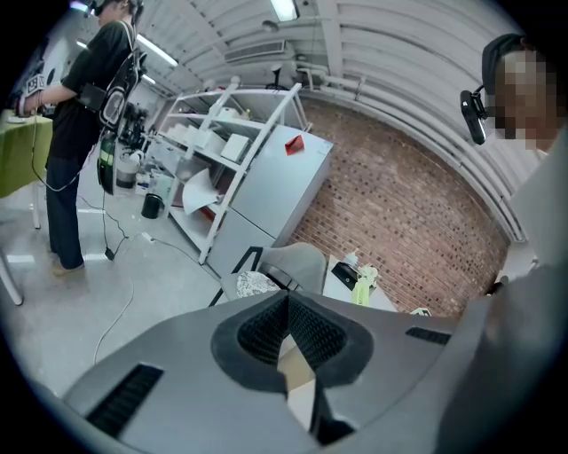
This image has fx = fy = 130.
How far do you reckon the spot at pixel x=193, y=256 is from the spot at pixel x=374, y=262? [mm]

2014

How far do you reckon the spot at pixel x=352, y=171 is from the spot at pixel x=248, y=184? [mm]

1185

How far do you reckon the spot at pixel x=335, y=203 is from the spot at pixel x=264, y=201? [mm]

854

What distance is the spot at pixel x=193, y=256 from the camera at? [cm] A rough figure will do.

126

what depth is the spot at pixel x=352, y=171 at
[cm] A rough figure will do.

141

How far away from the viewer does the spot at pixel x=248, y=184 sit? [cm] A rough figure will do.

110

